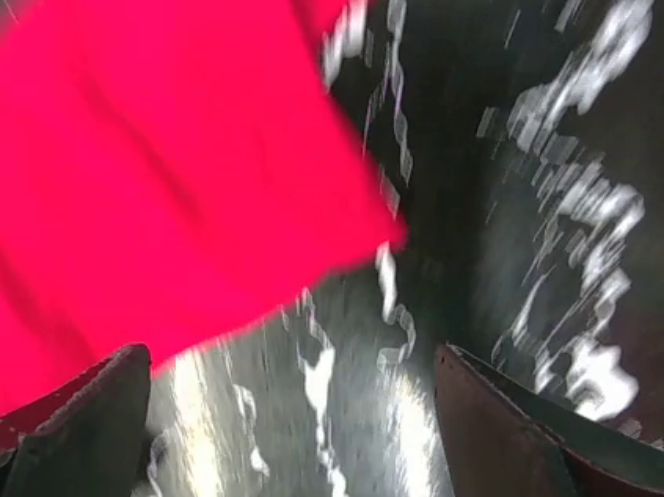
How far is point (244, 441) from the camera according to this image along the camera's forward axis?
0.963 ft

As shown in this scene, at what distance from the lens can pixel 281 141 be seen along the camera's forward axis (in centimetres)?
25.9

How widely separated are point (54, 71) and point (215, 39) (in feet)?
0.24

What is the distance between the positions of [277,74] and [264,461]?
181 mm

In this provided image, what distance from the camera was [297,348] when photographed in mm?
283

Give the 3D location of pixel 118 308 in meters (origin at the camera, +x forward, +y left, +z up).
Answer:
(0.279, 0.099, -0.028)

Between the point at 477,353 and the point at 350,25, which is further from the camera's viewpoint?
the point at 477,353

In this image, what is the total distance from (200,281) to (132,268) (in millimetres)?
32

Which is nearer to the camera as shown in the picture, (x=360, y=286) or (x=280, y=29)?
(x=280, y=29)

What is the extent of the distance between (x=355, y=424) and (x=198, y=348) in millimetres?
82

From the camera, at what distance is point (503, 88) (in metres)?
0.26

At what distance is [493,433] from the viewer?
0.11 m

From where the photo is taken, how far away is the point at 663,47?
24.8 cm

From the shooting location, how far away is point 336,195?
0.866ft

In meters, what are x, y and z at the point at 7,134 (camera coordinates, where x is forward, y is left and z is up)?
(0.266, 0.144, 0.051)

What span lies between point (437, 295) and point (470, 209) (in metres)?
0.04

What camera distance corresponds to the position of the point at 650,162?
0.26 metres

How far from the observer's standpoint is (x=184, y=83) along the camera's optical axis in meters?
0.26

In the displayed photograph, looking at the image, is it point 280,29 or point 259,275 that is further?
point 259,275

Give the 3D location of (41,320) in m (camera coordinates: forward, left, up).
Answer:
(0.280, 0.137, -0.034)

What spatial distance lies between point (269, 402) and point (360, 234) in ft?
0.30
